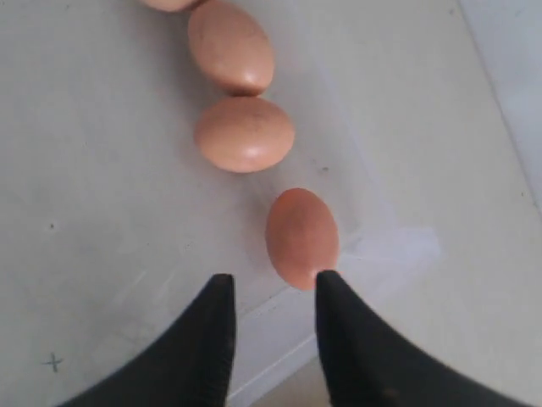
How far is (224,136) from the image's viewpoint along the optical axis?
0.711 feet

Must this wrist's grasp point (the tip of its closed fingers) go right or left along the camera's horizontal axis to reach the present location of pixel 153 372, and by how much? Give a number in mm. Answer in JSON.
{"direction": "left", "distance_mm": 21}

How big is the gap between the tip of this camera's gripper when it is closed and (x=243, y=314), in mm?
145

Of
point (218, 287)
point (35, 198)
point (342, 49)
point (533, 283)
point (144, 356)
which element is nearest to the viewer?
point (144, 356)

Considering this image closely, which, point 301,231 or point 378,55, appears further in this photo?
point 378,55

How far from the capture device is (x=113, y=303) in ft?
0.750

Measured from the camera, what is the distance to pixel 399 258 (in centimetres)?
30.9

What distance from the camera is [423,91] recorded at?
1.091ft

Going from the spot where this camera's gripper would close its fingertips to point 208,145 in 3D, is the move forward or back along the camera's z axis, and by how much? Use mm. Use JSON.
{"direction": "forward", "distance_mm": 97}

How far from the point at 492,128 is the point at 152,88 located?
0.928 ft

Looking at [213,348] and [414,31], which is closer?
[213,348]

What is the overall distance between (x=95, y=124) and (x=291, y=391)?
0.659ft

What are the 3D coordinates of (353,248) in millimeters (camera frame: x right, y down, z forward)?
(59, 43, 294)

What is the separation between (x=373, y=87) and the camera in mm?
314

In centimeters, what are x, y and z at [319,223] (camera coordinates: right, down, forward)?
(2.8, 2.0, 23.1)

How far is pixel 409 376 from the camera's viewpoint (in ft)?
0.222

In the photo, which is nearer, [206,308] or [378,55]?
[206,308]

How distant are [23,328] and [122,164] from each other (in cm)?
9.6

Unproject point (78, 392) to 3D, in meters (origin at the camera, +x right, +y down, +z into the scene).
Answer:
(-0.099, 0.106, 0.219)

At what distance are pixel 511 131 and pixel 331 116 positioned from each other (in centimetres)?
17.7

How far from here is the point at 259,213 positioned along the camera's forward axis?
0.876 feet

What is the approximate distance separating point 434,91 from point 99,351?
0.983ft

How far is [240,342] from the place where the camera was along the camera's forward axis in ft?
0.838

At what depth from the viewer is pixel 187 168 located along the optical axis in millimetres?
251

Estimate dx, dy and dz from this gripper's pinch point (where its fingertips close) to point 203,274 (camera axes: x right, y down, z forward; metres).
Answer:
(-0.041, 0.018, 0.129)

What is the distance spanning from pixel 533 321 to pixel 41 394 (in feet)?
1.220

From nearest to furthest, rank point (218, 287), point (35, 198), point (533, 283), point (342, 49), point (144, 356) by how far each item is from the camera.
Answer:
point (144, 356) → point (218, 287) → point (35, 198) → point (342, 49) → point (533, 283)
